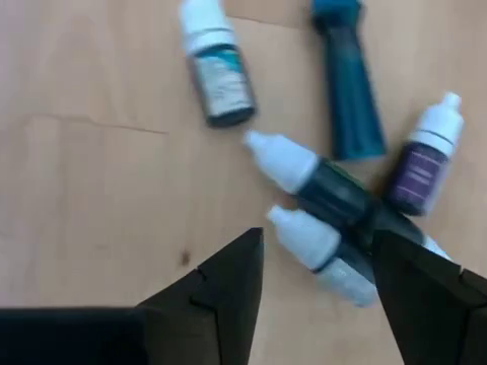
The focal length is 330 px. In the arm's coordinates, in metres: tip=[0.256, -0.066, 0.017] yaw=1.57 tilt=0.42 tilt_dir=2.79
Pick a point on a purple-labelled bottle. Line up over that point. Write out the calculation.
Purple-labelled bottle: pixel (412, 189)
Spot straight below the gripper: (316, 240)
Gap right in the picture: about 0.033 m
Gap up in the picture: about 0.017 m
Picture right, in the arm's axes = (cos(yaw), sin(yaw)) = (cos(1.57), sin(1.57)) = (0.001, 1.000)
Picture up, in the arm's axes = (-sin(yaw), cos(yaw)) = (-1.000, 0.001)
Move = gap right * picture right + gap up * picture up = 0.033 * (0.001, 1.000) + 0.017 * (-1.000, 0.001) = (-0.017, 0.033) m
Goal = tip + move = (0.256, -0.066) + (-0.017, 0.033) = (0.239, -0.033) m
Length of the move = sqrt((-0.017)^2 + 0.033^2) = 0.037 m
Lined up to begin with (within 0.02 m)? 0.037 >= 0.02, so no
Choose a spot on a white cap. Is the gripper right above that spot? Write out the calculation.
White cap: pixel (286, 161)
Spot straight below the gripper: (316, 240)
Gap right in the picture: about -0.011 m
Gap up in the picture: about 0.026 m
Picture right, in the arm's axes = (cos(yaw), sin(yaw)) = (cos(1.57), sin(1.57)) = (0.001, 1.000)
Picture up, in the arm's axes = (-sin(yaw), cos(yaw)) = (-1.000, 0.001)
Move = gap right * picture right + gap up * picture up = -0.011 * (0.001, 1.000) + 0.026 * (-1.000, 0.001) = (-0.026, -0.011) m
Goal = tip + move = (0.256, -0.066) + (-0.026, -0.011) = (0.230, -0.077) m
Length of the move = sqrt((-0.026)^2 + (-0.011)^2) = 0.028 m
Lined up (within 0.02 m)? 0.028 >= 0.02, so no
